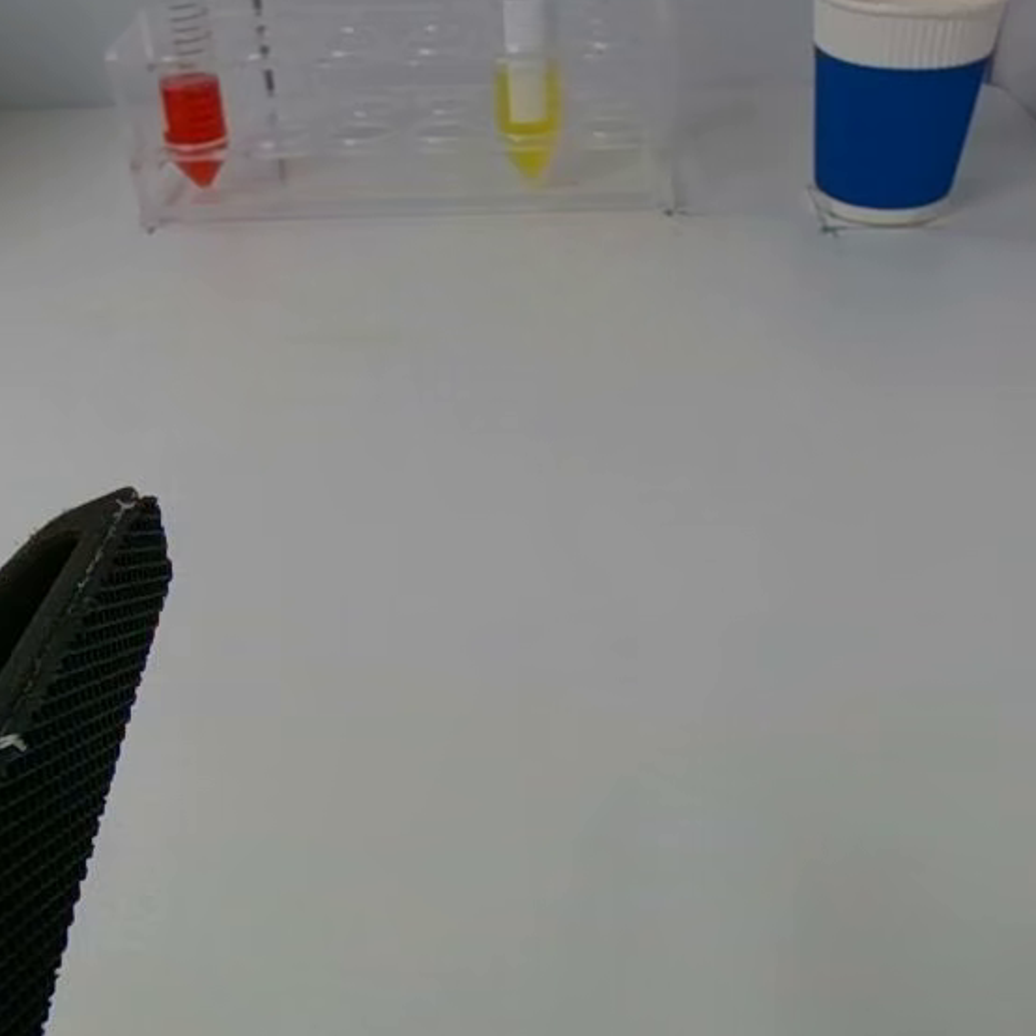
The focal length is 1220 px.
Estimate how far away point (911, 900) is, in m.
0.256
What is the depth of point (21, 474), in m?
0.391
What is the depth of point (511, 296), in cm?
47.7
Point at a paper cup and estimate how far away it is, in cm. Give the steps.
Pixel: (906, 12)
Endpoints: (816, 91), (977, 91)
Size in the image = 977 − 816 = 161 px
Actual size ≈ 6.2 cm
Distance = focal length × actual size / size in the image = 1220 × 6.2 / 161 = 47.0 cm
